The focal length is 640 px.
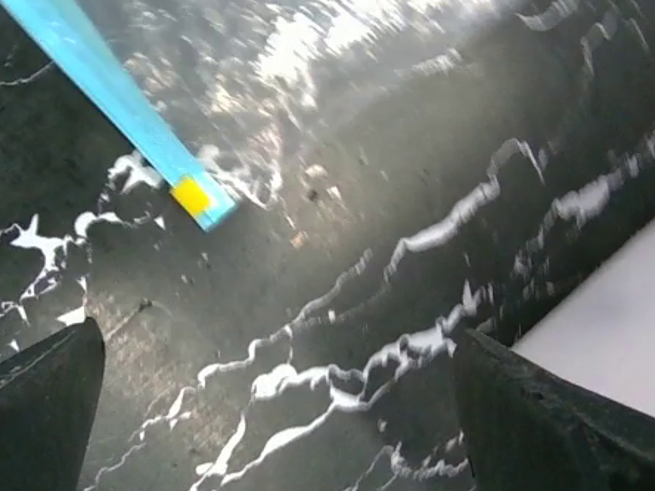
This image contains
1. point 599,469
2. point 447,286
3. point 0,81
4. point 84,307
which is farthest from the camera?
point 447,286

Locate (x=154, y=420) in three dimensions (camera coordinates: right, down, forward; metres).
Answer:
(-0.073, 0.074, 0.262)

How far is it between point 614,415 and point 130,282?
0.635 ft

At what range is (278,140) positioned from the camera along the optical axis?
0.828 ft

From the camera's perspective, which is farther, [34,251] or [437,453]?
[437,453]

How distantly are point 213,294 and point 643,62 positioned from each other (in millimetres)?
213

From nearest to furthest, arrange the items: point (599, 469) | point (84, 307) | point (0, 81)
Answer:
point (599, 469) → point (0, 81) → point (84, 307)

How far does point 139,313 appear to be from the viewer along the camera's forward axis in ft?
0.82

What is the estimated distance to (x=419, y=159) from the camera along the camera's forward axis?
27.1 cm

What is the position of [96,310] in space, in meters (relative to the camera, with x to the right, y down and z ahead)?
(-0.092, 0.026, 0.246)

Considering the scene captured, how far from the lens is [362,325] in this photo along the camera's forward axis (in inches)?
11.01

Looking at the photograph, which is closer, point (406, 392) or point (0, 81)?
point (0, 81)

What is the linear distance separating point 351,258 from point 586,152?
117mm

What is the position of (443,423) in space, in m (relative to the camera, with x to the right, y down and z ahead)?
(0.054, 0.084, 0.302)

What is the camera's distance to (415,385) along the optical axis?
0.29 m

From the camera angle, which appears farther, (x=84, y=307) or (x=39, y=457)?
(x=84, y=307)

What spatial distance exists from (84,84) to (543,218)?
0.20 meters

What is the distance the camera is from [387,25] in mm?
255

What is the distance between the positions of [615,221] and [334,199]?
13.7cm

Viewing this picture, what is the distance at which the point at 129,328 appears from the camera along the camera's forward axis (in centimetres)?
25.1

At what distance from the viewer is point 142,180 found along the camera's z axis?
241 millimetres

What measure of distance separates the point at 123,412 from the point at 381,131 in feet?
0.52

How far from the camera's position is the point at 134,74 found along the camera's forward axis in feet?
0.76
